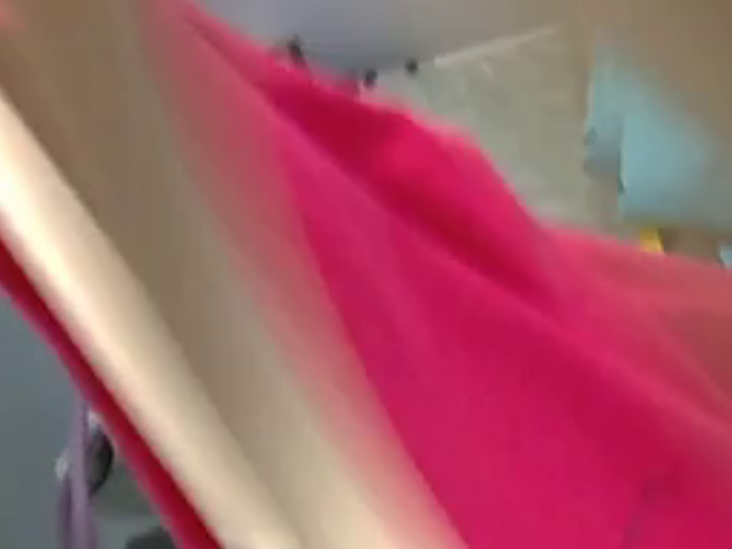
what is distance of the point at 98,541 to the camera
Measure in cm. 57.3 centimetres
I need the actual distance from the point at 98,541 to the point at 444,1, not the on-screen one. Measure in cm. 42.1 centimetres
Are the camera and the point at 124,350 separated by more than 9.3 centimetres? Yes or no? yes
